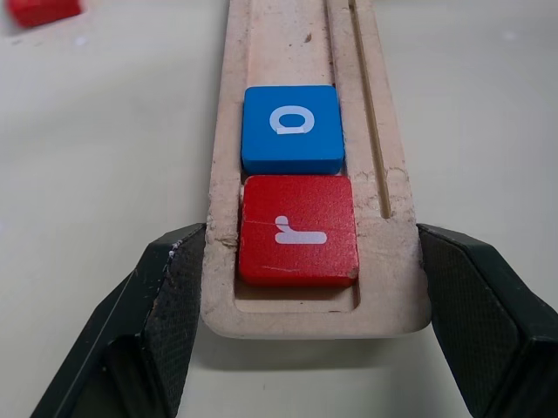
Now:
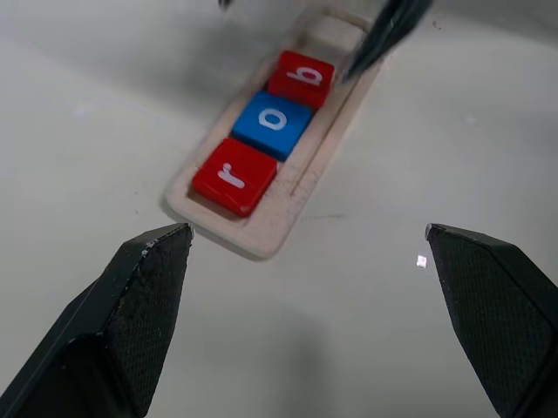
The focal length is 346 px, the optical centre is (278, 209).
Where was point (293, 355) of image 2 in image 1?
out of view
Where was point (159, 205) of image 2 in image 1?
hidden
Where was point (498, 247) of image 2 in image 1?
on the gripper
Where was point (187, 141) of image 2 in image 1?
[181, 211]
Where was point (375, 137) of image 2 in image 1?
[433, 84]
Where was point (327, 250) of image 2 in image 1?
hidden
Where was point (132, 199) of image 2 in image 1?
hidden
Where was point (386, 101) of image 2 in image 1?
[414, 34]
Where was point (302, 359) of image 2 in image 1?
out of view
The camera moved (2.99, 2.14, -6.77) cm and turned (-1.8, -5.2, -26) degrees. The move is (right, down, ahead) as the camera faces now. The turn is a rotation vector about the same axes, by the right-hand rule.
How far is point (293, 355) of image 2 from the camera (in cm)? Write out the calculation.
Match in image 1: out of view, so can't triangulate
Depth ≈ 13.7 cm
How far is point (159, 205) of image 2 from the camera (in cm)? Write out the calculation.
Match in image 1: hidden, so can't triangulate
Depth ≈ 16.1 cm
